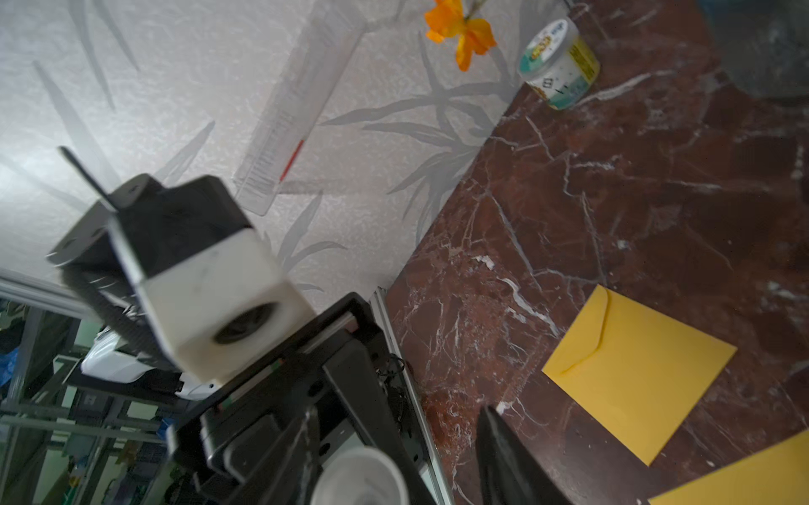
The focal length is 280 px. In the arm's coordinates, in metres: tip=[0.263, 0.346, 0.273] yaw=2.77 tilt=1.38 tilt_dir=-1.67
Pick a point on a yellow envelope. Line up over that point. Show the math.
Yellow envelope: pixel (633, 363)
Where the gripper would land: (396, 416)
Offset right in the image ≈ 0.010 m
Offset up in the image ≈ 0.089 m
Image right, in the arm's axes = (cos(yaw), sin(yaw)) = (cos(2.77), sin(2.77)) = (-0.932, 0.363)
Image up, in the arm's axes = (-sin(yaw), cos(yaw)) = (-0.363, -0.932)
Move = offset right × image right + offset up × image up = 0.010 × (-0.932, 0.363) + 0.089 × (-0.363, -0.932) = (-0.042, -0.079) m
Goal = tip + move = (0.263, 0.346) + (-0.042, -0.079) = (0.221, 0.267) m
Distance to move = √((-0.042)² + (-0.079)²) = 0.089 m
Lined up before the move (within 0.02 m)? 0.089 ≥ 0.02, so no
